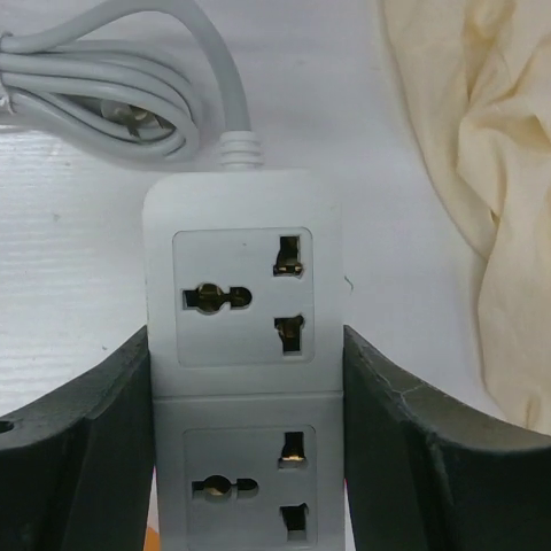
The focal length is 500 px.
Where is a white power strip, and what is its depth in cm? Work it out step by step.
Pixel: (243, 270)
Endpoints: (152, 366), (341, 358)
Apparent size = √((341 - 152)² + (366 - 358)²) = 189 px
True size ≈ 4.7 cm
Depth = focal length · true size / apparent size = 500 · 4.7 / 189 = 12.4 cm
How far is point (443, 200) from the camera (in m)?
0.289
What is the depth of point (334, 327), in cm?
12.3
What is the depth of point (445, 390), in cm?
29.5
